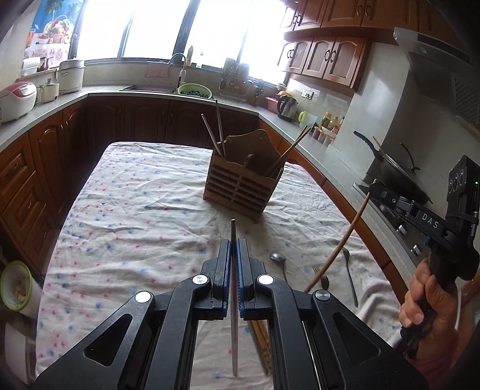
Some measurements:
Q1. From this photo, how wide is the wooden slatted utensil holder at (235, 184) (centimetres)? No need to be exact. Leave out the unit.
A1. 14

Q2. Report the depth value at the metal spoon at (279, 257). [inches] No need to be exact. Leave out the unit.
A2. 14

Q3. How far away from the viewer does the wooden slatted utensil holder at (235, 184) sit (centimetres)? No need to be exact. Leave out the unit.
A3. 39

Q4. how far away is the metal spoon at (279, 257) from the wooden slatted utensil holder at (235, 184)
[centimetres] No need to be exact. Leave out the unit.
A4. 18

